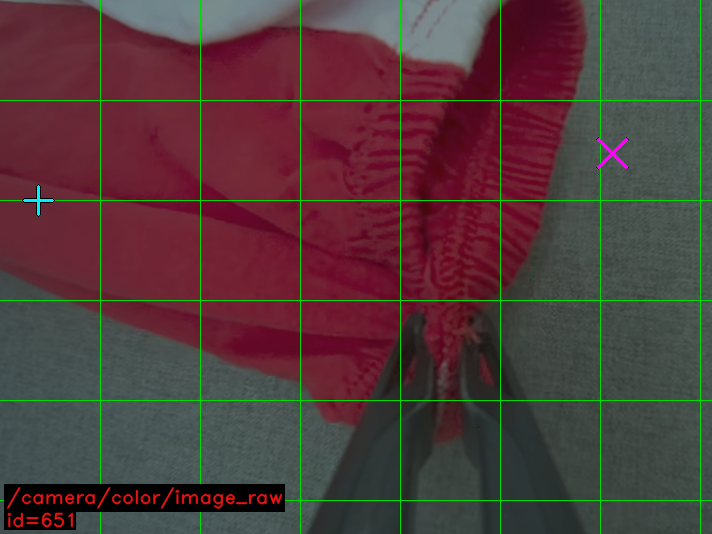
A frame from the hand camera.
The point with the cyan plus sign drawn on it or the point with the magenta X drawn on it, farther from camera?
point with the cyan plus sign drawn on it
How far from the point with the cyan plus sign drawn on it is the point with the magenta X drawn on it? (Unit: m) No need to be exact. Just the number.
0.17
